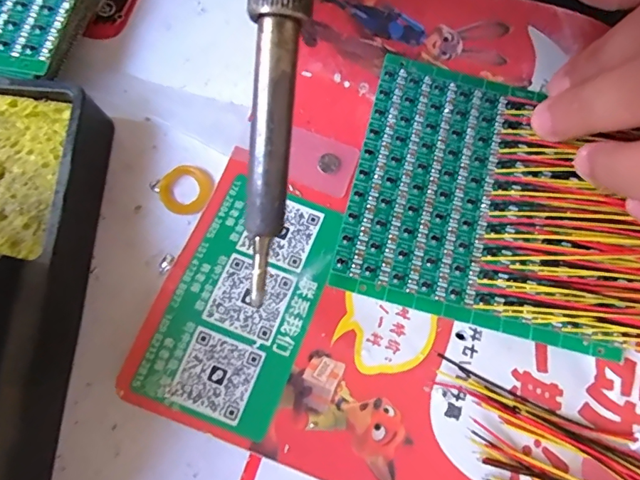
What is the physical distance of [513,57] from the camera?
0.192 meters

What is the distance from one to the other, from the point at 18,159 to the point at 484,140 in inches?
6.48

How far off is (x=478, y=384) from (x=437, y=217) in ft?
0.189

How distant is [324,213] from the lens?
172 millimetres

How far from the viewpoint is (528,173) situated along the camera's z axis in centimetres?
17.6

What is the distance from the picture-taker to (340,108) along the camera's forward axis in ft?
0.599

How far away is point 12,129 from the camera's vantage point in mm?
161

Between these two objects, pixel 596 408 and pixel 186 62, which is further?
pixel 186 62

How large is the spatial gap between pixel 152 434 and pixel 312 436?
5.1 cm

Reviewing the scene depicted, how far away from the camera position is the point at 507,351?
6.29 inches

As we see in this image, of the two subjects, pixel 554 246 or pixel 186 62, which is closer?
pixel 554 246

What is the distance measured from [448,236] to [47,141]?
5.61 inches

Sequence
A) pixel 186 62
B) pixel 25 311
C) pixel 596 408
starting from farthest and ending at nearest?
pixel 186 62 → pixel 596 408 → pixel 25 311

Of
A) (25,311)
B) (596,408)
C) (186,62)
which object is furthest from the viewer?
(186,62)

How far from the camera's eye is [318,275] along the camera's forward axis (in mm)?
163

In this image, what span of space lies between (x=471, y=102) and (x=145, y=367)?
15.0 centimetres

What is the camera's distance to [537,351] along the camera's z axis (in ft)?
0.528

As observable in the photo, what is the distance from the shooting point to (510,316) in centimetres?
16.2

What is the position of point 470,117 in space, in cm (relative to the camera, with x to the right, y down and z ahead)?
(5.7, -4.7, 18.3)

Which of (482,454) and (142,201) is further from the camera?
(142,201)

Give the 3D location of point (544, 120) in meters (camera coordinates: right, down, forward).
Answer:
(0.080, -0.043, 0.172)

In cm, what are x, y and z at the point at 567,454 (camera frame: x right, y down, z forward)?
(7.7, 6.7, 15.1)
